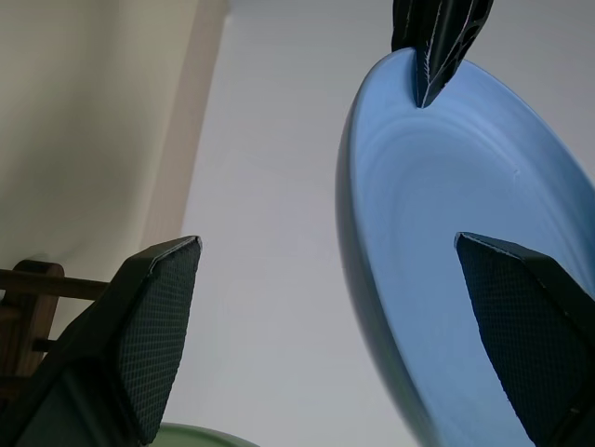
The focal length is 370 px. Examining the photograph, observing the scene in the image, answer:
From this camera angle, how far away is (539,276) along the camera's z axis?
0.07 m

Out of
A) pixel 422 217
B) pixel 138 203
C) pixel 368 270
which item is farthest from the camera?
pixel 138 203

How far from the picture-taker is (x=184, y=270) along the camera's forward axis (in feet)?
0.29

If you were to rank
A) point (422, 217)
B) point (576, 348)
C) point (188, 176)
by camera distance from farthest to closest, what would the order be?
1. point (188, 176)
2. point (422, 217)
3. point (576, 348)

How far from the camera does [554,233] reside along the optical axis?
198 millimetres

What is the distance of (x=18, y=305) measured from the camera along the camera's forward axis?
0.23 m

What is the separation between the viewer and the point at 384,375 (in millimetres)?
90

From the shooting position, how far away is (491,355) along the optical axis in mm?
85

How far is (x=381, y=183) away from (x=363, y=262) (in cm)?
4.8

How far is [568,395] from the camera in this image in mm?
61

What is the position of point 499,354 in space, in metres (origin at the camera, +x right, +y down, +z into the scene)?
(0.046, 0.029, 0.082)

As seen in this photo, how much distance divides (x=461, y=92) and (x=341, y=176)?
102 millimetres

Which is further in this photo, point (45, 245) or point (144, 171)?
point (144, 171)

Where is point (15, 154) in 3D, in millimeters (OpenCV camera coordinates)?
(-167, -42, 216)

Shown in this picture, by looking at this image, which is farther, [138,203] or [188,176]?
[188,176]

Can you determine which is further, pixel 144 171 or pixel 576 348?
pixel 144 171

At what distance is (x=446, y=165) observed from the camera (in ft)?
0.55

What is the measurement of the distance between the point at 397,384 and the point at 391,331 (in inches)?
0.49

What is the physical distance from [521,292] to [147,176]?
0.43 m

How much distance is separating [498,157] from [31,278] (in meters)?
0.28

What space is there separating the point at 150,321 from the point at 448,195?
137mm

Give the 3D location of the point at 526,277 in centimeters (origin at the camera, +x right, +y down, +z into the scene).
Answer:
(4.7, 1.1, 7.3)

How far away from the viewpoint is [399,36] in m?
0.17
